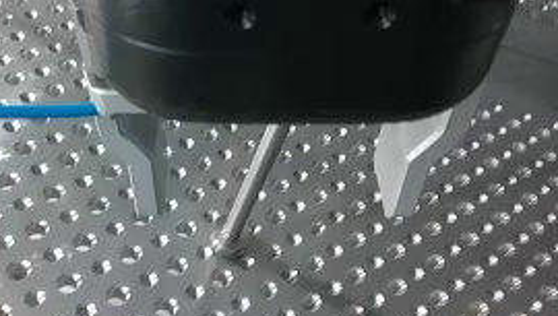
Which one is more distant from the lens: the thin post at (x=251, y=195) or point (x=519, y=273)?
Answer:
point (x=519, y=273)
